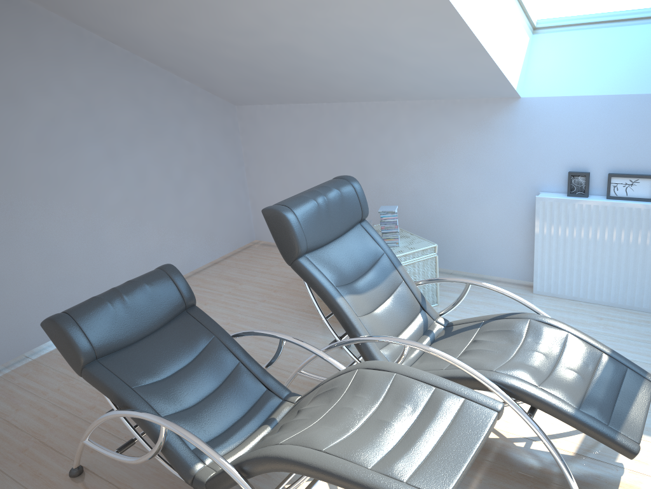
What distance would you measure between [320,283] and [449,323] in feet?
2.94

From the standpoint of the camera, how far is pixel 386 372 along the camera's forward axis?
236cm

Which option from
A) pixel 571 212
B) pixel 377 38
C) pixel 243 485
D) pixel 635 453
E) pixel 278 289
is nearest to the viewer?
pixel 243 485

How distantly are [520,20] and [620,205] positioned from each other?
1.46m

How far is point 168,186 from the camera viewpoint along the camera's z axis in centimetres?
521

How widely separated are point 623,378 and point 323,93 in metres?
3.26

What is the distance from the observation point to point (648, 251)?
387 cm

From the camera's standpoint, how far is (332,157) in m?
5.29

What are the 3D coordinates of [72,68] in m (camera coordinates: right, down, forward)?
(-1.94, -1.35, 4.32)

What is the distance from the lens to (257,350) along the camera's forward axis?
4.05m

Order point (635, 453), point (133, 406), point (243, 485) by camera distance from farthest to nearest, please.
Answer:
point (133, 406), point (635, 453), point (243, 485)

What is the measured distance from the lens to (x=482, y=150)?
14.6 feet

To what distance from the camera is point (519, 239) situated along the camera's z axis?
14.8 feet

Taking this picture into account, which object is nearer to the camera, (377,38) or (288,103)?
(377,38)

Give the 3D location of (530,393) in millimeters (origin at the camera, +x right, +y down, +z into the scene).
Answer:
(887, 642, 2439)

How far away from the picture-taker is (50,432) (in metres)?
3.39

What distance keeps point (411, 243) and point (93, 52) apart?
2914mm

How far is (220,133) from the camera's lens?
565cm

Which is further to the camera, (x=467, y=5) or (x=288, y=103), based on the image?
(x=288, y=103)

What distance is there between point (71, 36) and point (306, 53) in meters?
1.82

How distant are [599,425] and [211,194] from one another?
4.20 metres

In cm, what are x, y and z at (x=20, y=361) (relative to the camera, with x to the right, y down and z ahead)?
(-230, 88, 425)

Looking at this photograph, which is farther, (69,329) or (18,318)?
(18,318)
